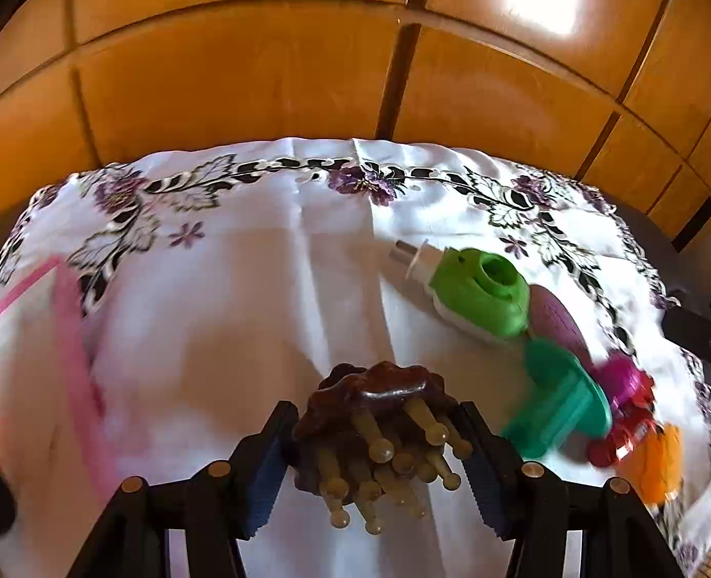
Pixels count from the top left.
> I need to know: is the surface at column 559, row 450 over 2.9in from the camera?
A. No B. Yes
B
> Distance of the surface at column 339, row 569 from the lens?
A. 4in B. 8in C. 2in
A
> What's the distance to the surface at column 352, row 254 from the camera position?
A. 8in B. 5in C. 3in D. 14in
A
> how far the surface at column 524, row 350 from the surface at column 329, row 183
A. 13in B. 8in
B
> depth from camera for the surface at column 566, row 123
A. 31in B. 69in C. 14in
C
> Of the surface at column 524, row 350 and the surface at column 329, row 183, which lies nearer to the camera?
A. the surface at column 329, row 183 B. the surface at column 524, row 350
B
